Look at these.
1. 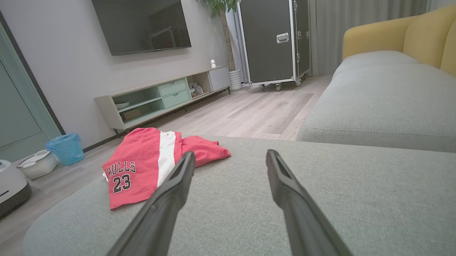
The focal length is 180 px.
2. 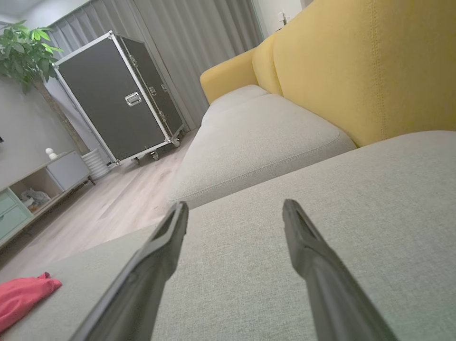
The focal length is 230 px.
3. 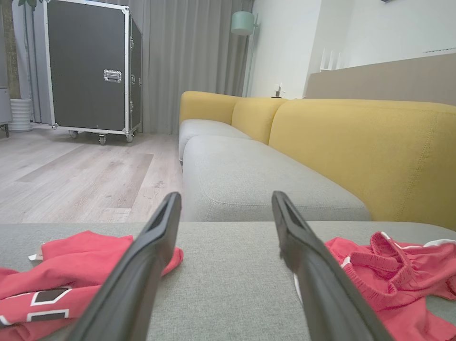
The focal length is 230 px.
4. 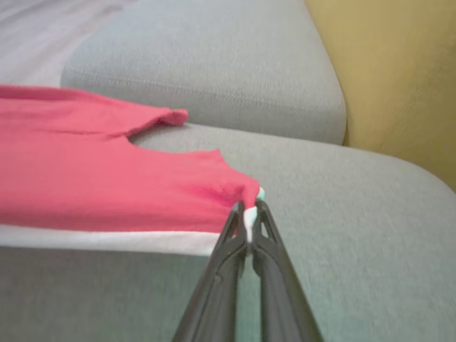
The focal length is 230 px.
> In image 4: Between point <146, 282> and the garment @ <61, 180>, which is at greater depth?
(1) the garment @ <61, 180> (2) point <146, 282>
(1) the garment @ <61, 180>
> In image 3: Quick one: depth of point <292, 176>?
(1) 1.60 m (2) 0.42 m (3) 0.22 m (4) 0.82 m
(4) 0.82 m
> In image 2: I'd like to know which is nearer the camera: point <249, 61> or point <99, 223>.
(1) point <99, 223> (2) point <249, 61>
(1) point <99, 223>
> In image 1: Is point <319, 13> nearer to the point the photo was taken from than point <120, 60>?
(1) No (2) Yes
(1) No
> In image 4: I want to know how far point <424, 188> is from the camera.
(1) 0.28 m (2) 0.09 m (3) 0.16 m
(1) 0.28 m
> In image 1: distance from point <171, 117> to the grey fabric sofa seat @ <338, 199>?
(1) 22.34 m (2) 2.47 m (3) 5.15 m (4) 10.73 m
(2) 2.47 m
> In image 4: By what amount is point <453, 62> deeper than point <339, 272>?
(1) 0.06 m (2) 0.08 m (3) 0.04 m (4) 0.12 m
(4) 0.12 m
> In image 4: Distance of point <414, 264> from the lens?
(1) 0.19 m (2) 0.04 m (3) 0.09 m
(1) 0.19 m
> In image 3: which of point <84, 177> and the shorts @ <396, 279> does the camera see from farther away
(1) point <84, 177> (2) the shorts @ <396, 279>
(1) point <84, 177>
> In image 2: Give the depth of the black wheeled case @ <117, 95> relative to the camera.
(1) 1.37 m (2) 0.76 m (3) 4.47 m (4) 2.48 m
(4) 2.48 m
